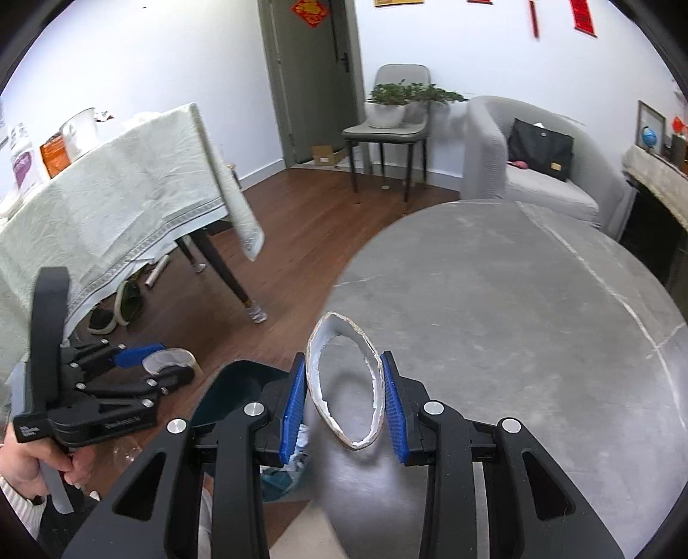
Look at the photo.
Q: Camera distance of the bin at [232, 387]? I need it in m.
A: approximately 0.461 meters
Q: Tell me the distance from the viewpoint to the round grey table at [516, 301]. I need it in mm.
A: approximately 185 millimeters
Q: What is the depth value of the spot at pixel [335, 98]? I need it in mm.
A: approximately 2082 millimeters
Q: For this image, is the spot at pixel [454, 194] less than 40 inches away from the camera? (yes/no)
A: no
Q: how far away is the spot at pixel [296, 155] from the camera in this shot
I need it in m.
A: approximately 2.194 meters
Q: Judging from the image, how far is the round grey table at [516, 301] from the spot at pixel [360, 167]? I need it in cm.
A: approximately 197.5 centimeters
